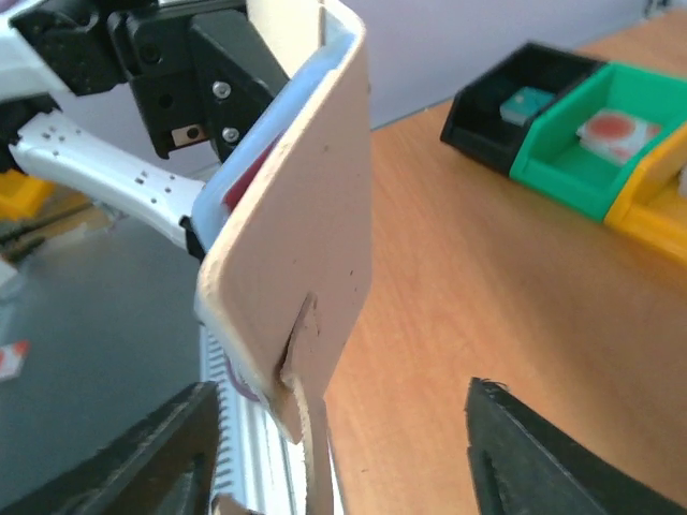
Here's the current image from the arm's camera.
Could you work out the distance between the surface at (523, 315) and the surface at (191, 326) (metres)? 0.399 meters.
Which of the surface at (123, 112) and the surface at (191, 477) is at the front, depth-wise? The surface at (191, 477).
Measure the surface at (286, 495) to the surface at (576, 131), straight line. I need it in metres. 0.535 meters.
